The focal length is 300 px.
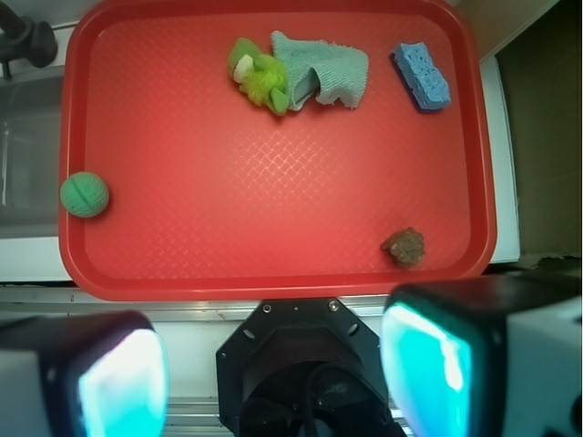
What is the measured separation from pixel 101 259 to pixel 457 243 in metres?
0.34

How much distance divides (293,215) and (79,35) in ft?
0.92

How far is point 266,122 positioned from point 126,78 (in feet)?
0.49

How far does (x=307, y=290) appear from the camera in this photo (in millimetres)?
269

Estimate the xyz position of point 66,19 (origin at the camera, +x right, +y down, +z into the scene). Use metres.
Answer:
(-0.223, -0.216, 0.288)

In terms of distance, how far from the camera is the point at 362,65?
0.28 m

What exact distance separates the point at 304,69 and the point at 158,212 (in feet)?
0.61

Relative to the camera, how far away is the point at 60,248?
0.27m

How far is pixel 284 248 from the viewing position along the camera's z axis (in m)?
0.29

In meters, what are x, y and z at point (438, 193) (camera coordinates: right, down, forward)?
(0.157, -0.029, 0.287)

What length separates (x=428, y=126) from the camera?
0.952ft

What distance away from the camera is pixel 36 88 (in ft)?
0.94

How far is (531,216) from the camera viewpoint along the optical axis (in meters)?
0.28

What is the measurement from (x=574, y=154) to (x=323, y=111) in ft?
0.74

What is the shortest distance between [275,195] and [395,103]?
5.91 inches

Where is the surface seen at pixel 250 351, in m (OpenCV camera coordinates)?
(-0.023, 0.110, 0.255)

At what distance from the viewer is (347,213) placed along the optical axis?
287mm

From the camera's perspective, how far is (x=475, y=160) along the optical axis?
0.915 feet
